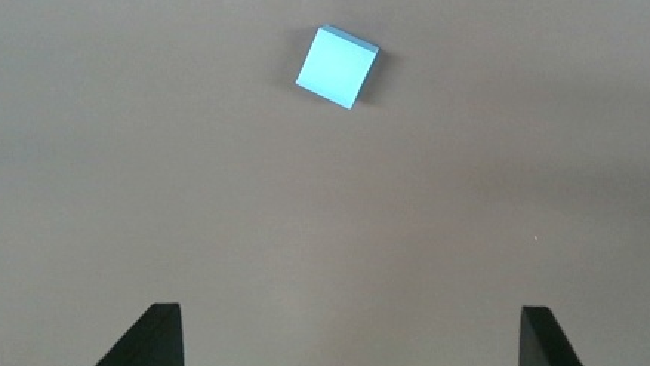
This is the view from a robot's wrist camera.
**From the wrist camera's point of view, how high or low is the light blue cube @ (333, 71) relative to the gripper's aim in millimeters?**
76 up

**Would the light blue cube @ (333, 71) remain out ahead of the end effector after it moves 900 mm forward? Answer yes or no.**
No

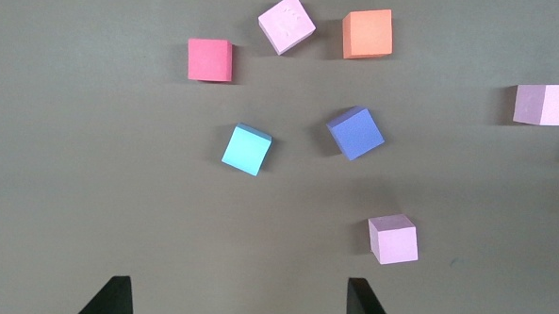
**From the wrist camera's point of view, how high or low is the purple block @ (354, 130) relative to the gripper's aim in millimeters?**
73 up

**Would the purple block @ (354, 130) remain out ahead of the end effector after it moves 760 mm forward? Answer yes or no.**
No

